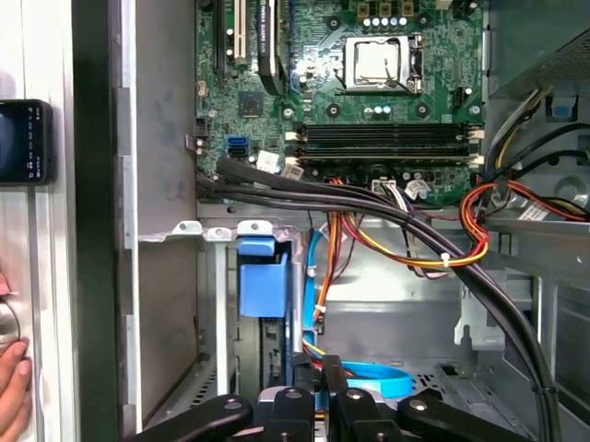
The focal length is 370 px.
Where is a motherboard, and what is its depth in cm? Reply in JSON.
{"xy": [353, 91], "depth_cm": 30.6}
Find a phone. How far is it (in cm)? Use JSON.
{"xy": [25, 119], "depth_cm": 33.4}
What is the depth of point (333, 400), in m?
0.113
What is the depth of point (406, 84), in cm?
30.2
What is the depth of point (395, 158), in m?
0.286
